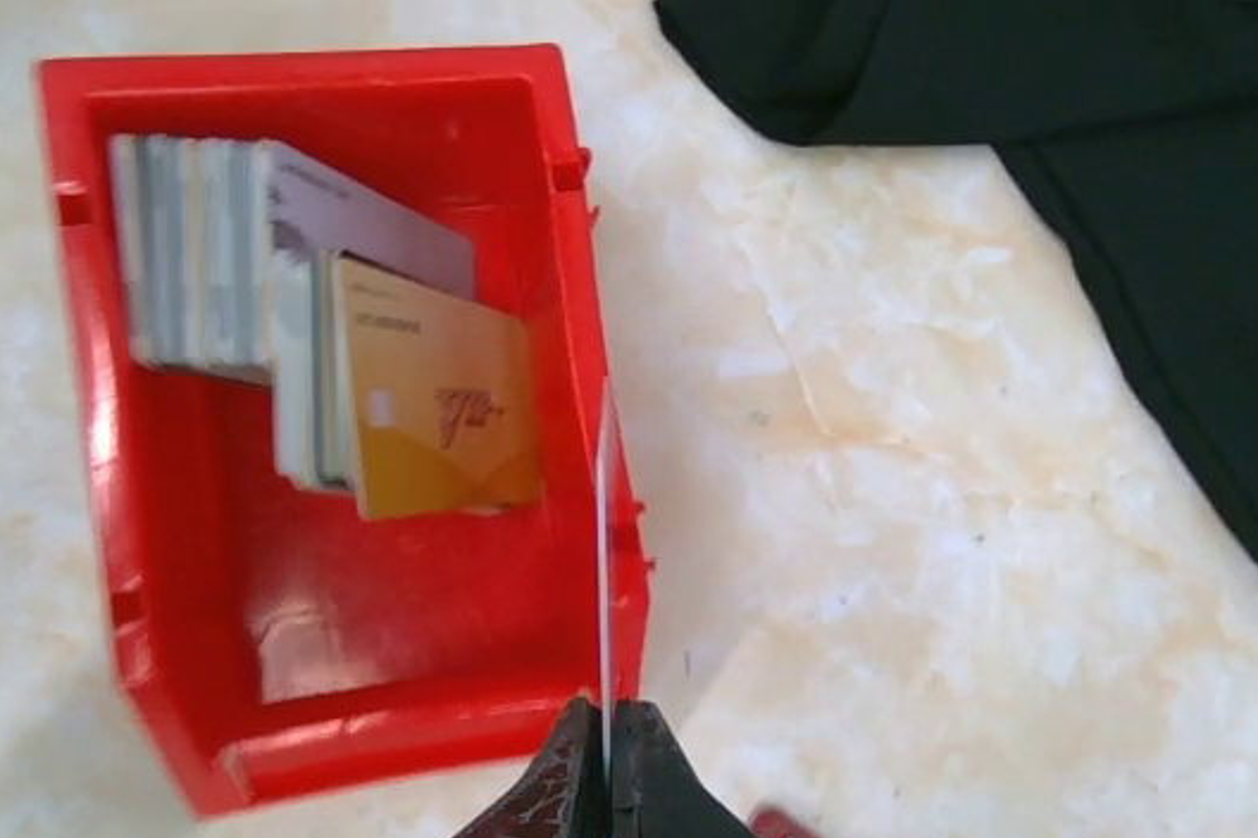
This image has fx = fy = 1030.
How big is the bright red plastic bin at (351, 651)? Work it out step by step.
Actual span ≈ 17.9 cm
Edge pixels: (302, 56), (404, 773)
Span in pixels = √((404 - 302)² + (773 - 56)²) = 724 px
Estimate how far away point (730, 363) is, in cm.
33.8
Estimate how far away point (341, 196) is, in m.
0.260
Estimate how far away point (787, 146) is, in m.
0.346
